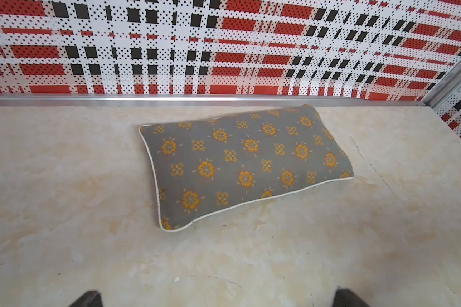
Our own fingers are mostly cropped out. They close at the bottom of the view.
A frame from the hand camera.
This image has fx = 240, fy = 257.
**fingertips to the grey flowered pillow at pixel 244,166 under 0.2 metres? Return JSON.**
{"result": false}

